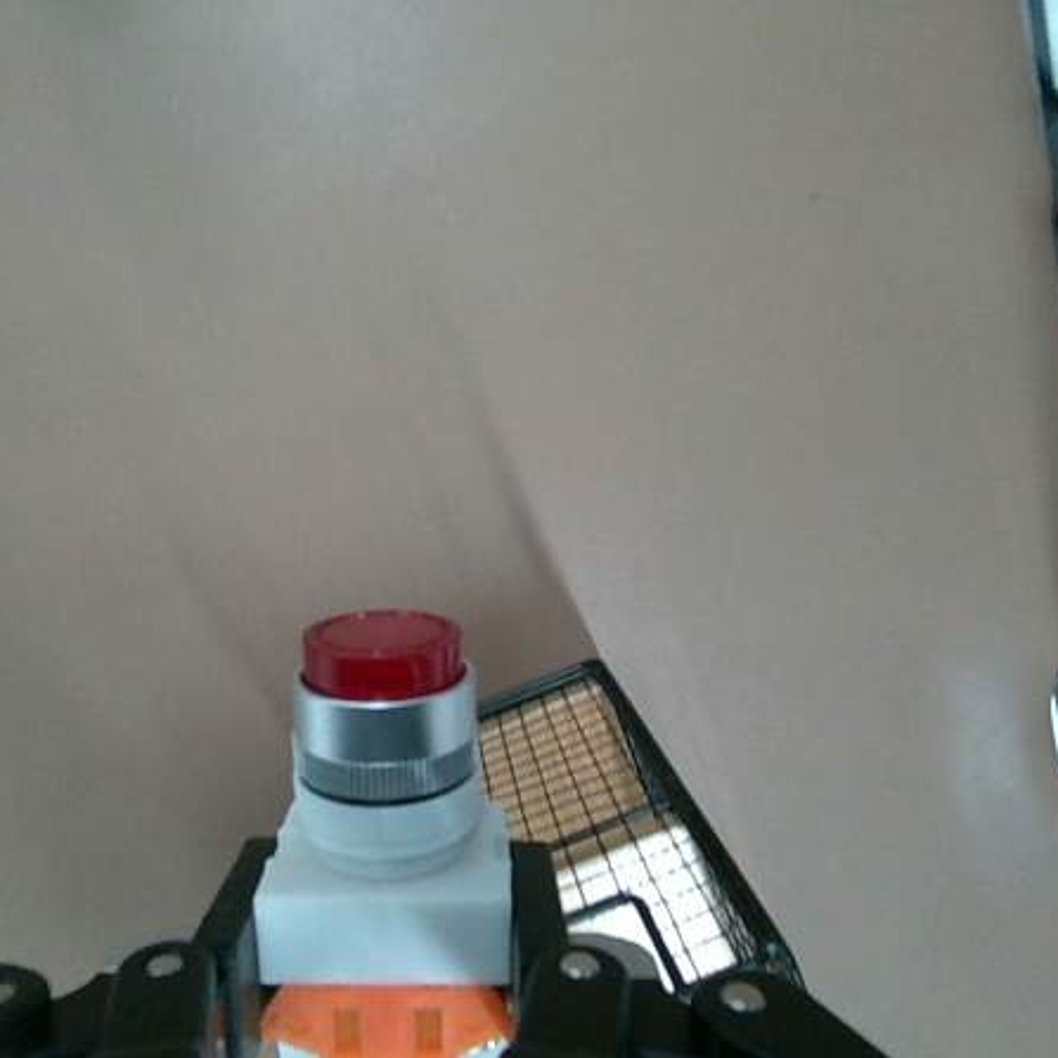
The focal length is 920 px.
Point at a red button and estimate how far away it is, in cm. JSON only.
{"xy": [363, 656], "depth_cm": 12.8}
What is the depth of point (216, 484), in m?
0.471
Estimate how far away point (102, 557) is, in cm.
47.7
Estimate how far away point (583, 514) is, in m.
0.487
